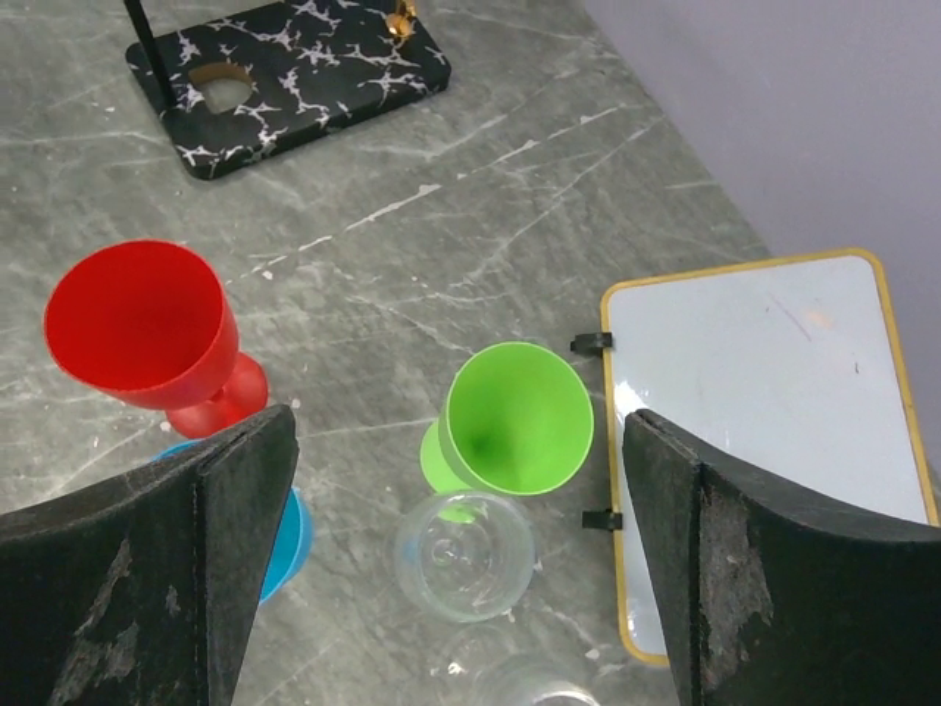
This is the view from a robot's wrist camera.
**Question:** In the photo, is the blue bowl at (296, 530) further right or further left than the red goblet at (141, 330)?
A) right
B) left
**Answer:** A

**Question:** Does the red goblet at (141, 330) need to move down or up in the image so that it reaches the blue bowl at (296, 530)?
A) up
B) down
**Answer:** B

